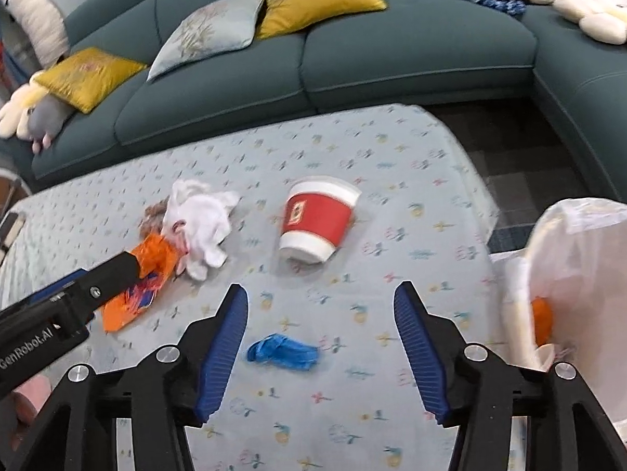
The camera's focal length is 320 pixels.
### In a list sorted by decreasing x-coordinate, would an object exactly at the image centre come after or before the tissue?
before

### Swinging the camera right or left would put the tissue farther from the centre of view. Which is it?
right

